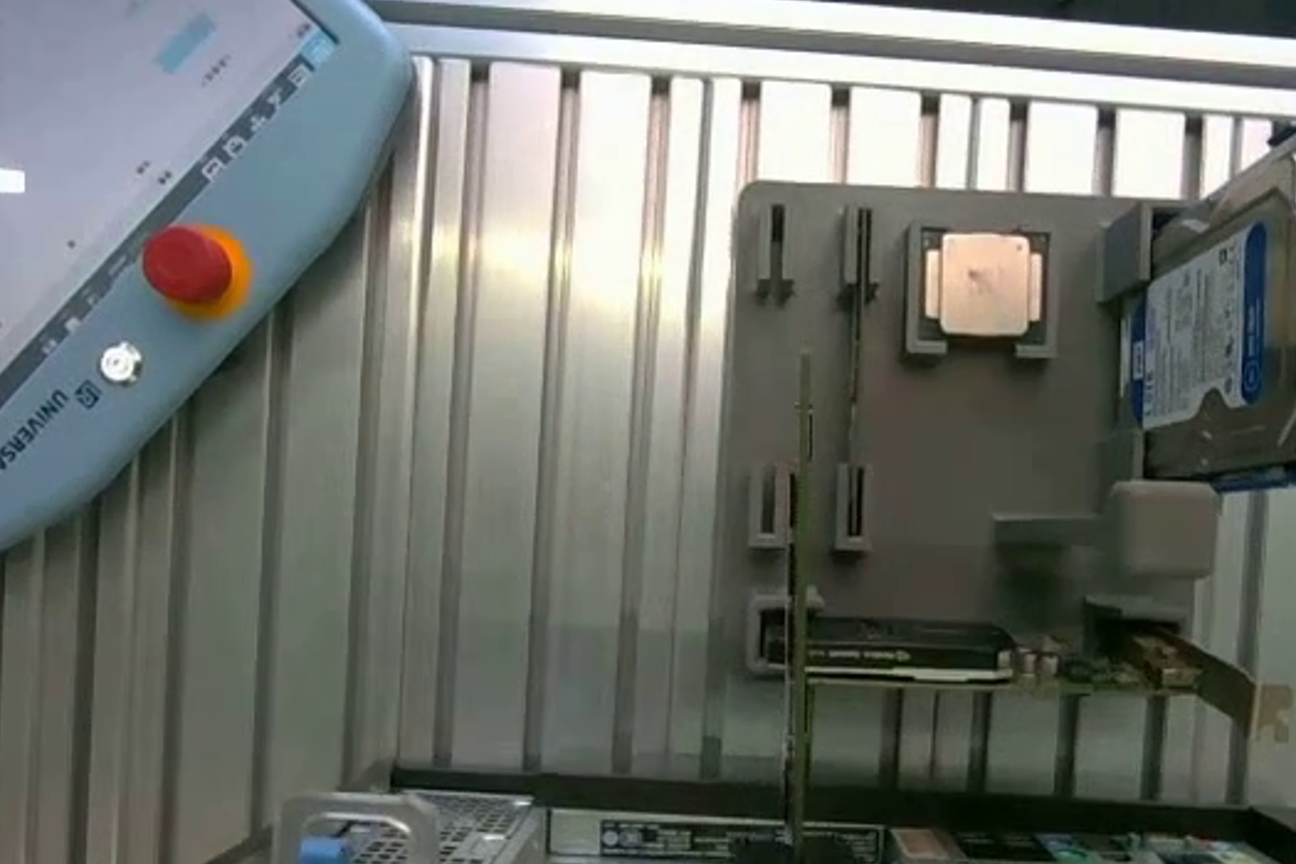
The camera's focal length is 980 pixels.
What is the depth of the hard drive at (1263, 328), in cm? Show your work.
True size: about 10.3 cm
Opposite edges: (1250, 471), (1280, 144)
Size in the image = sqrt((1280 - 1250)^2 + (471 - 144)^2) = 328 px
Distance from the camera = focal length * true size / size in the image = 980 * 10.3 / 328 = 30.8 cm
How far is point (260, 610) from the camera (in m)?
0.426
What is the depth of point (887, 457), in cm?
42.4
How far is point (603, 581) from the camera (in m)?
0.429
